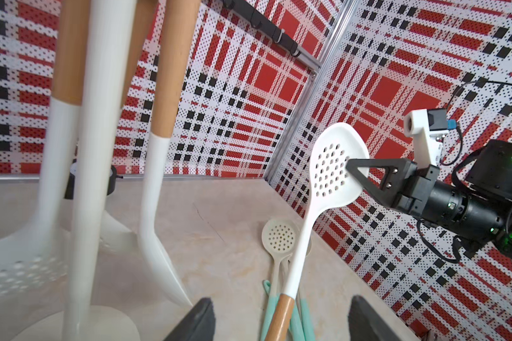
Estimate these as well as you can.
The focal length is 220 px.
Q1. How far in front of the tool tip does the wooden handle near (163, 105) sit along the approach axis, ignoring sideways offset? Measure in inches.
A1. 4.1 inches

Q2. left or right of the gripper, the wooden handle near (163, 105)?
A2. left

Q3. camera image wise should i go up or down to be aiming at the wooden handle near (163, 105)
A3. up

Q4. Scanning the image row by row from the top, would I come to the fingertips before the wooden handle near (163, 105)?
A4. no

